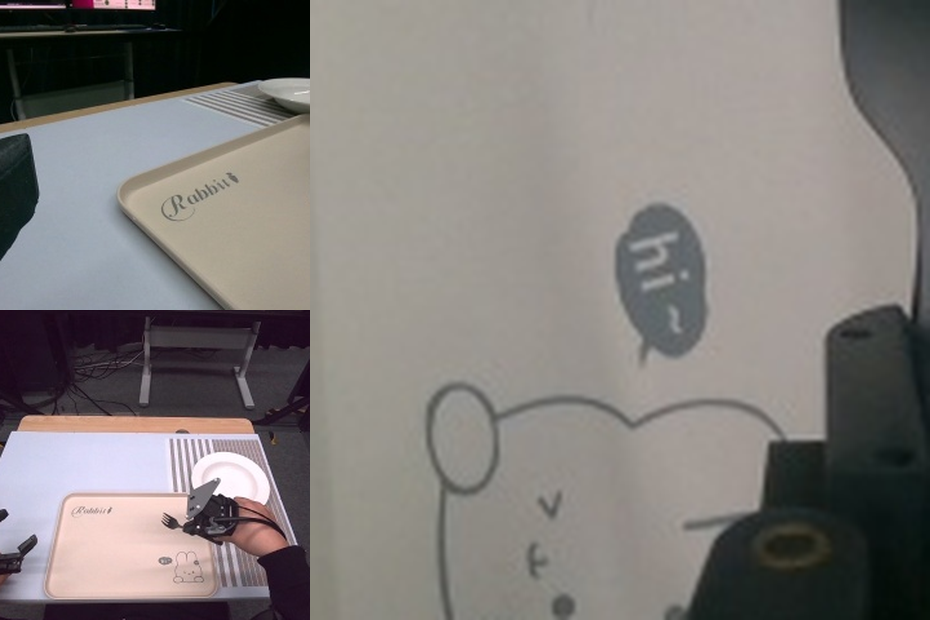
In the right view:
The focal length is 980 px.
The point at <460, 604> has a depth from the camera of 20.1 centimeters.
Looking through the camera, the tray at <415, 74> is about 22.3 centimeters away.
From the viewpoint of this photo, the point at <465, 509> is 20.4 centimeters away.
